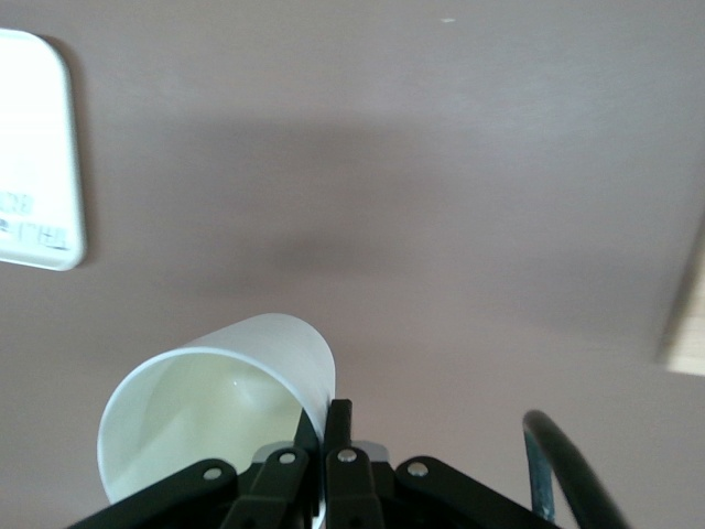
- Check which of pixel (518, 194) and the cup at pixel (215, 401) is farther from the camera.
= pixel (518, 194)
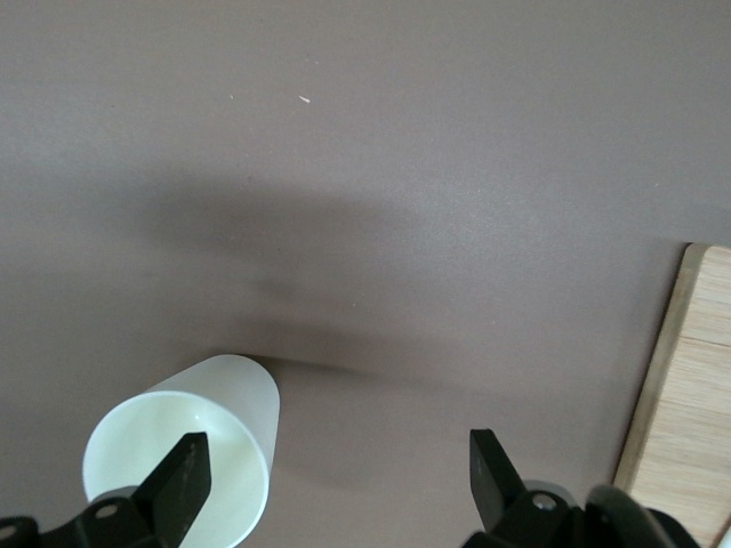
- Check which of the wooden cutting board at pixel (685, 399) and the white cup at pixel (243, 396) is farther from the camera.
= wooden cutting board
